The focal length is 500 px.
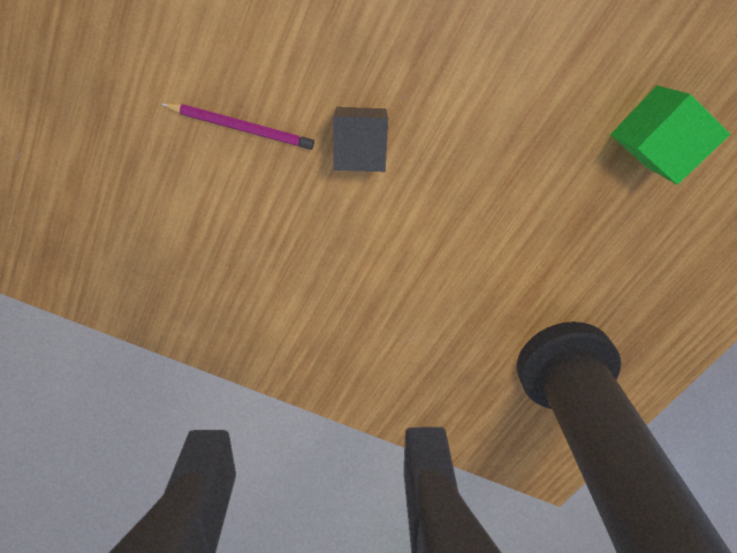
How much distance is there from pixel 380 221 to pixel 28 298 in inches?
12.40

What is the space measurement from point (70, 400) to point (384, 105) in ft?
4.777

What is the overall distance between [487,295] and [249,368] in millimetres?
231

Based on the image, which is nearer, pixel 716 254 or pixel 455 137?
pixel 455 137

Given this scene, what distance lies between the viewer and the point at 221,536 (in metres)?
1.724

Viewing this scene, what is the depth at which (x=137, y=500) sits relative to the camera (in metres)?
1.634

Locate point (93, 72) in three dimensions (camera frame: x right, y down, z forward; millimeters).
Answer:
(-192, -143, 348)

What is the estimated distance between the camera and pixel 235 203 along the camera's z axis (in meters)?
0.395

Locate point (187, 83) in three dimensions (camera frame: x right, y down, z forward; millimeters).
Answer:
(-128, -136, 352)

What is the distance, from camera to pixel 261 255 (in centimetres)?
41.6

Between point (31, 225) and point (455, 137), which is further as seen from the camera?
point (31, 225)

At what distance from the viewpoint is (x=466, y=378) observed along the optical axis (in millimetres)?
480

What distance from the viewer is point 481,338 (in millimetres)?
458

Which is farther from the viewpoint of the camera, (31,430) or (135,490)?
(135,490)

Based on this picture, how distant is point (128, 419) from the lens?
1.466 m

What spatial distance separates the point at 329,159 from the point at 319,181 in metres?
0.019

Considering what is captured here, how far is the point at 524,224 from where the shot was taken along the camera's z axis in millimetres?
405
